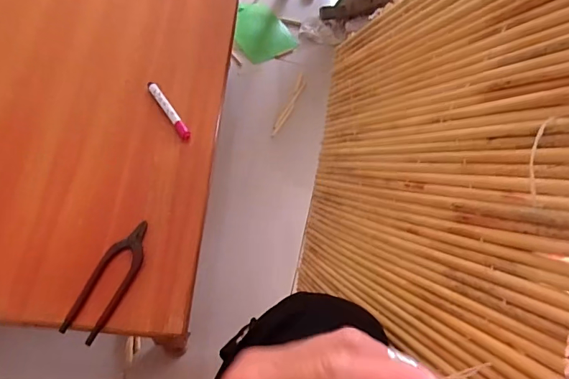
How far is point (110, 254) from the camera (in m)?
0.52
